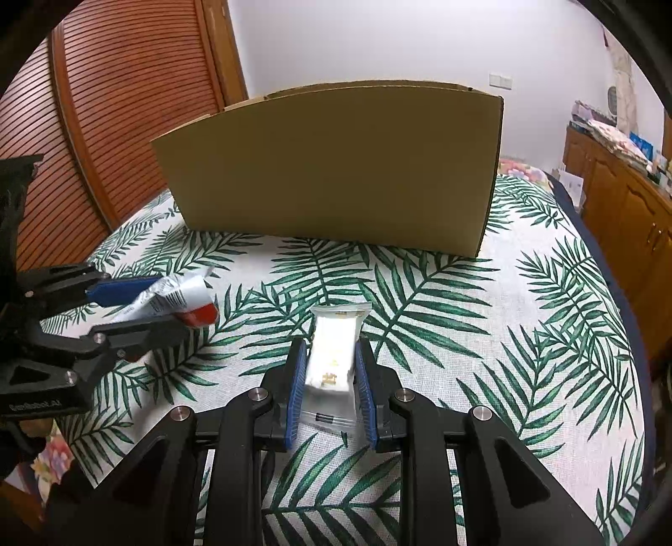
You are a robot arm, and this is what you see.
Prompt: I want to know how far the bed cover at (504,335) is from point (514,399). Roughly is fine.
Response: around 4 cm

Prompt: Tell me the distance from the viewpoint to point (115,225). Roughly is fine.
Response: around 61 cm

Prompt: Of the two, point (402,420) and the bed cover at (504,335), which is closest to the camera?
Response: point (402,420)

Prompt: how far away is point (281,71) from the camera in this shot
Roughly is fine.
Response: around 150 cm

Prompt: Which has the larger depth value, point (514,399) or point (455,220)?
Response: point (455,220)

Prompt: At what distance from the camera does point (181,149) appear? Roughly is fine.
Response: around 19 cm

